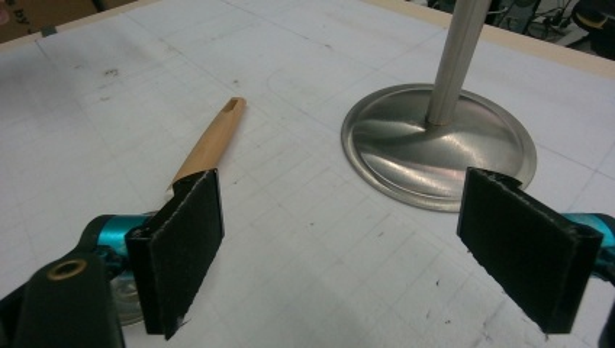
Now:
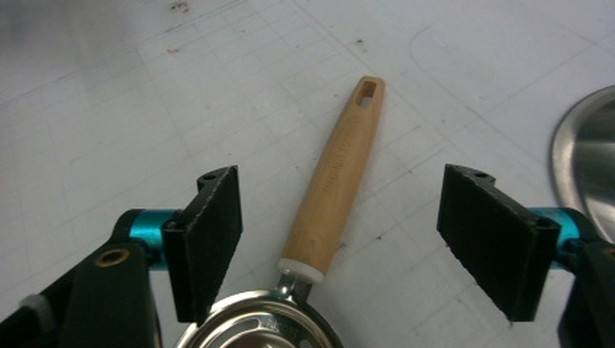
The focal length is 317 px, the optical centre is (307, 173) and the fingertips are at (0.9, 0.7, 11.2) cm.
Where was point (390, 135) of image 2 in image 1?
[248, 129]
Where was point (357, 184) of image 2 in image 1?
[219, 153]
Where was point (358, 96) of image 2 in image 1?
[226, 107]
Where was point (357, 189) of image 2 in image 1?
[220, 156]
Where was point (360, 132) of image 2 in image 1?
[221, 126]
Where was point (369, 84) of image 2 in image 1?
[234, 101]
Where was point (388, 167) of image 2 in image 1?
[244, 145]
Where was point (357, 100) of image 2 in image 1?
[224, 109]
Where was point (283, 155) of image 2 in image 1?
[178, 148]
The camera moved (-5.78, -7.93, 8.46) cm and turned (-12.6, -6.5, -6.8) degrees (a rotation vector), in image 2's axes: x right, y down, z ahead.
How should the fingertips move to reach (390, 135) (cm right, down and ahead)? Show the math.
In image 1: (248, 129)
Lens distortion: small
Without the rotation = (248, 129) rotated by (12.6, 6.5, 6.8) degrees = (292, 51)
Shift in x = 292 - 390 = -98 px
Pixels from centre = 292 - 307 = -15 px
Depth = (focal length * move right - pixels from centre * move ahead) / shift = (317 * (-5.78) - (-15) * 8.46) / (-98) = (-1832.26 - (-126.9)) / (-98) = -1705.36 / (-98) = 17.4 cm
Right of the camera = (x - centre x) * depth / focal length = (390 - 307) * 17.4 / 317 = 4.6 cm
Down from the camera = (y - centre y) * depth / focal length = (135 - 173) * 17.4 / 317 = -2.1 cm
Offset = (right, down, depth) - fingertips = (4.6, -2.1, 17.4) - (0.9, 0.7, 11.2) = (3.7, -2.8, 6.2) cm
Would the fingertips close on that exact spot? no
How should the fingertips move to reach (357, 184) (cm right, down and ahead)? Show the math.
In image 1: (219, 153)
Lens distortion: small
Without the rotation = (219, 153) rotated by (12.6, 6.5, 6.8) degrees = (261, 74)
Shift in y = 74 - 184 = -110 px
Pixels from centre = 74 - 173 = -99 px
Depth = (focal length * move down - pixels from centre * move ahead) / shift = (317 * (-7.93) - (-99) * 8.46) / (-110) = (-2513.81 - (-837.54)) / (-110) = -1676.27 / (-110) = 15.2 cm
Right of the camera = (x - centre x) * depth / focal length = (357 - 307) * 15.2 / 317 = 2.4 cm
Down from the camera = (y - centre y) * depth / focal length = (184 - 173) * 15.2 / 317 = 0.5 cm
Offset = (right, down, depth) - fingertips = (2.4, 0.5, 15.2) - (0.9, 0.7, 11.2) = (1.5, -0.2, 4.0) cm
Would the fingertips close on that exact spot? no
